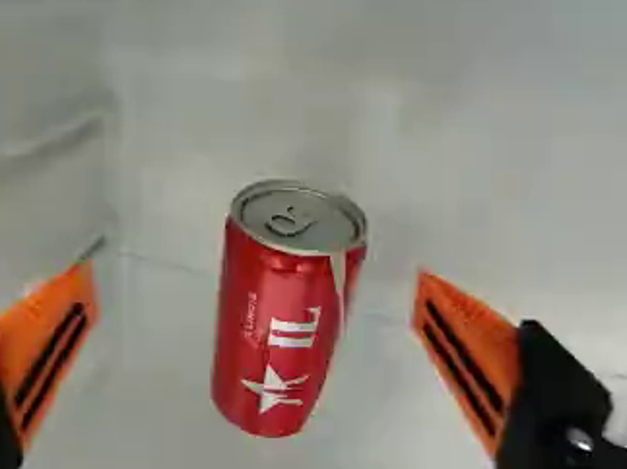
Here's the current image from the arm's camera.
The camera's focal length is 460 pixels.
What's the actual width across the red can seen at [294, 239] in cm? Roughly is fine. Return JSON.
Answer: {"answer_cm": 5}
Quick question, how long is the red can seen at [294, 239] in cm? Roughly is fine. Return JSON.
Answer: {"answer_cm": 11}
So how far away from us is the red can seen at [294, 239] in this picture in cm? Roughly is fine. Return JSON.
Answer: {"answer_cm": 17}
